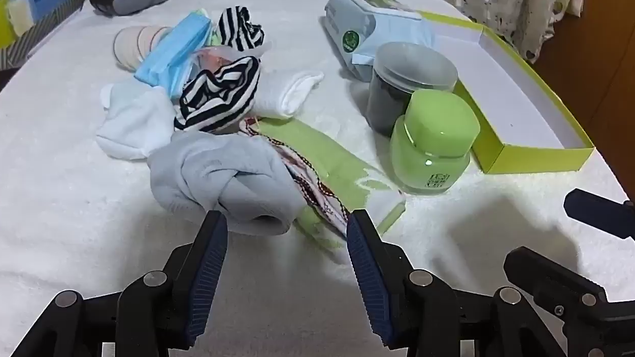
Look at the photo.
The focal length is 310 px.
the black-and-white striped sock at [216, 100]_width = 1.5 inches
measured distance the blue face-mask pack at [168, 65] to the black-and-white striped sock at [216, 100] = 3.4 inches
the black-and-white striped sock at [216, 100] distance from lens = 7.4 inches
